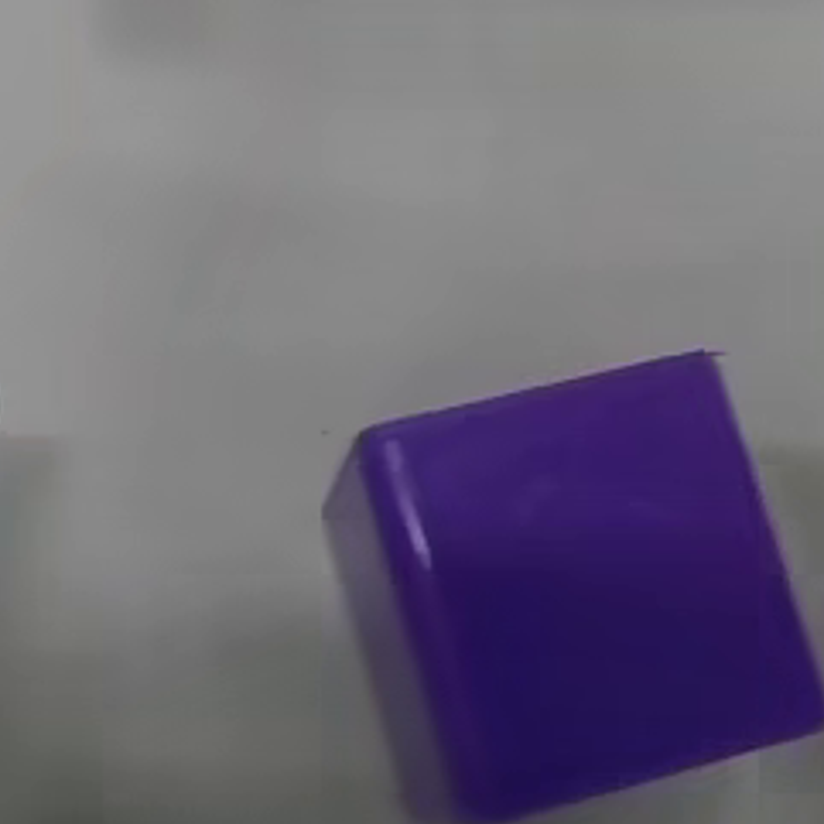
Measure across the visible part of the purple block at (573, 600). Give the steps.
Physical size: about 2.6 cm
Opposite edges: (514, 396), (627, 783)
Size in pixels = sqrt((627 - 514)^2 + (783 - 396)^2) = 403 px
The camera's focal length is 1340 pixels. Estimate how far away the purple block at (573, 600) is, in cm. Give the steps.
Depth = focal length * physical size / size in pixels = 1340 * 2.6 / 403 = 8.6 cm
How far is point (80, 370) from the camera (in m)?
0.115
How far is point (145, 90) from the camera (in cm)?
12.5
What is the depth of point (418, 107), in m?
0.127
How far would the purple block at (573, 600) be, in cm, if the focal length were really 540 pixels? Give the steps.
Depth = focal length * physical size / size in pixels = 540 * 2.6 / 403 = 3.5 cm
